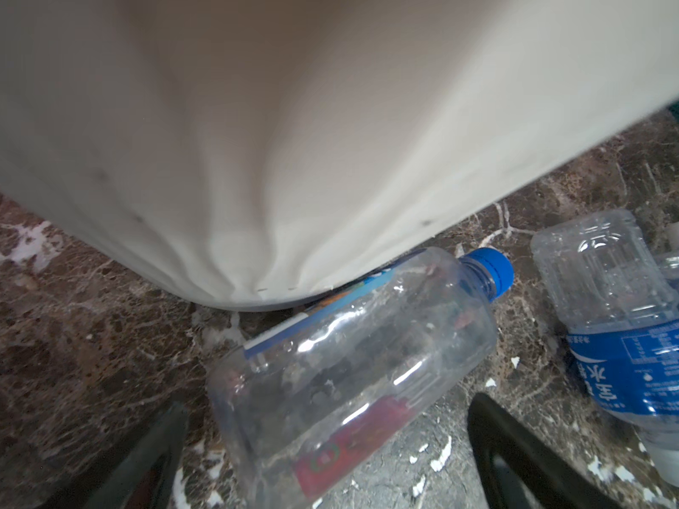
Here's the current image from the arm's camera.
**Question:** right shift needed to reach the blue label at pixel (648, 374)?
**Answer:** Yes.

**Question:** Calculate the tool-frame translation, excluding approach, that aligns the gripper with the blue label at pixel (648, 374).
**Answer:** 0.194 m right; 0.053 m down.

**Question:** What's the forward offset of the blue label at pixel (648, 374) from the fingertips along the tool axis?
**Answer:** Roughly 0.056 m.

